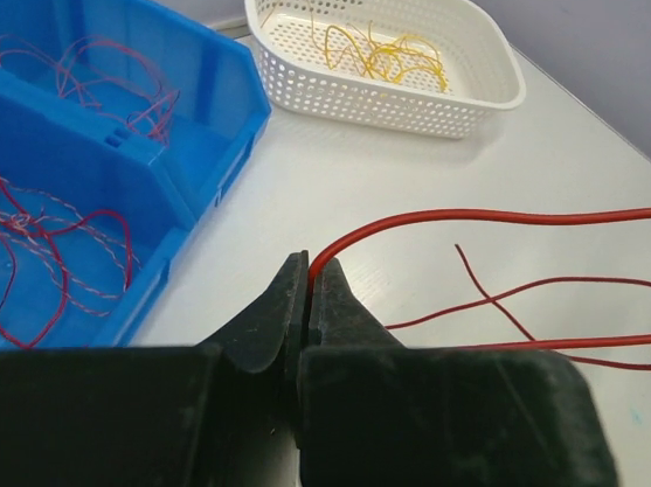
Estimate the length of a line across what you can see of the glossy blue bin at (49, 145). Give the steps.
Physical span ≈ 22.8 cm
Opposite edges: (4, 176), (257, 77)
Span in the image = √((257 - 4)² + (176 - 77)²) = 272 px
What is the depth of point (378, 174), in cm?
53.0
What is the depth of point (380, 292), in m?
0.443
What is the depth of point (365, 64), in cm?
62.7
